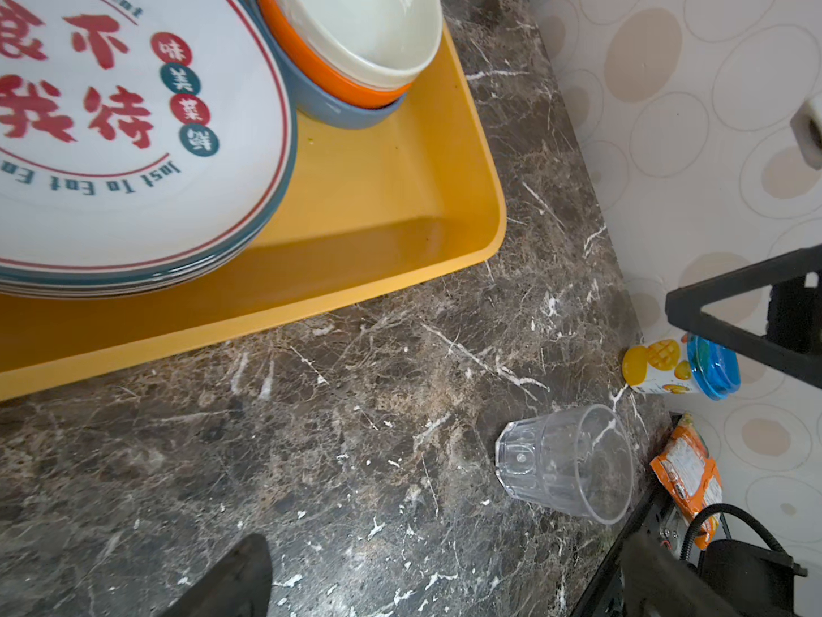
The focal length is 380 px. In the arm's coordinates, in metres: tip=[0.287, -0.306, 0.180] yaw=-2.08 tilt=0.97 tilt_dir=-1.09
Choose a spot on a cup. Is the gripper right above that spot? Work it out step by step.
Cup: pixel (563, 454)
Spot straight below the gripper: (260, 506)
Gap right in the image ≈ 0.187 m
Gap up in the image ≈ 0.028 m
Image right, in the arm's axes = (cos(yaw), sin(yaw)) = (cos(-2.08), sin(-2.08)) = (-0.487, -0.873)
Image up, in the arm's axes = (-sin(yaw), cos(yaw)) = (0.873, -0.487)
Move = gap right · image right + gap up · image up = 0.187 · (-0.487, -0.873) + 0.028 · (0.873, -0.487) = (-0.067, -0.177) m
New position = tip + move = (0.287, -0.306) + (-0.067, -0.177) = (0.220, -0.483) m
Distance to move = √((-0.067)² + (-0.177)²) = 0.189 m
Lined up (within 0.02 m)? 0.189 ≥ 0.02, so no
